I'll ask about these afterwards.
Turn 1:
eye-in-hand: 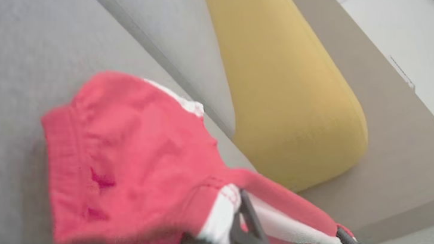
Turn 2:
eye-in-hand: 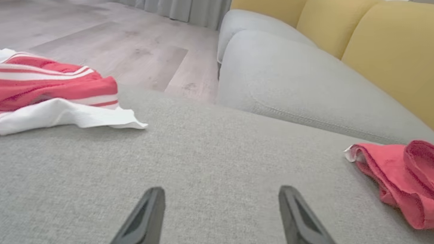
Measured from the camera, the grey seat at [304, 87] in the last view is 29 inches away.
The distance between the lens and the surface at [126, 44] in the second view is 84 inches.
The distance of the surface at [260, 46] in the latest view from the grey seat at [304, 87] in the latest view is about 17 inches.
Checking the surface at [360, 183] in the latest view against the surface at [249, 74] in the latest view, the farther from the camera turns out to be the surface at [249, 74] in the latest view.
